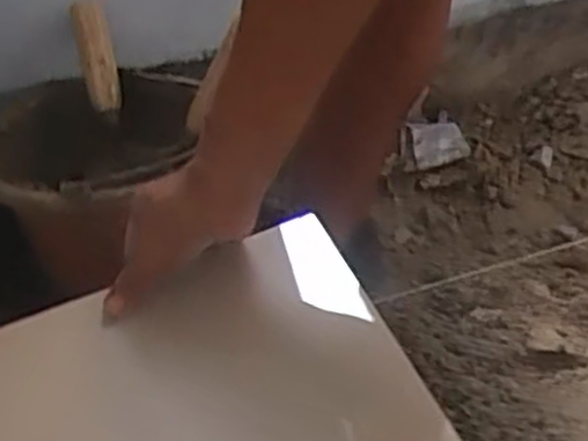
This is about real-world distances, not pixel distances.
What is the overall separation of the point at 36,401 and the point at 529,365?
0.417 metres

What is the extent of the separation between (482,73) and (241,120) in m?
0.625

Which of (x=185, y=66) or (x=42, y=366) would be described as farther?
(x=185, y=66)

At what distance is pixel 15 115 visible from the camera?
33.29 inches

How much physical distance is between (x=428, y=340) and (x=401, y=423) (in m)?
0.077

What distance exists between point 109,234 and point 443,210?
1.223ft

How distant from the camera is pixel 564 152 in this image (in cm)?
103.2

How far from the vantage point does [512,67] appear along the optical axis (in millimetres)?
1099

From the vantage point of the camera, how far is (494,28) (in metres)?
1.078

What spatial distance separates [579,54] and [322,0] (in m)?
0.744

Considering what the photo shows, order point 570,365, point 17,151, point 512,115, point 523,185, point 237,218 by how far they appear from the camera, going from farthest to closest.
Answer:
point 512,115 → point 523,185 → point 17,151 → point 570,365 → point 237,218

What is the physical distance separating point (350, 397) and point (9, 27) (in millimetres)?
501

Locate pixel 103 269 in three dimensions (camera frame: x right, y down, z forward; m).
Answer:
(-0.187, 0.048, 0.820)

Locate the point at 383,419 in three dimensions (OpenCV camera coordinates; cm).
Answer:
(7.8, 17.2, 72.5)

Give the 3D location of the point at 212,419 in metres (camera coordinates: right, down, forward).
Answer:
(-0.063, 0.153, 0.642)

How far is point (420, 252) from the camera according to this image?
0.890 metres

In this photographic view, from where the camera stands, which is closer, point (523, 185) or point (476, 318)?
point (476, 318)

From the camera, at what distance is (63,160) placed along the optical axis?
33.89 inches

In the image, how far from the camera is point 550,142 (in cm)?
104.3

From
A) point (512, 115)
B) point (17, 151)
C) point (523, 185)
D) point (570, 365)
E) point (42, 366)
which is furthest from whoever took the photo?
point (512, 115)

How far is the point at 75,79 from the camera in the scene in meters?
0.903

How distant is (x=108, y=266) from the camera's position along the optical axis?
82.4cm

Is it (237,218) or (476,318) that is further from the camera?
(476,318)
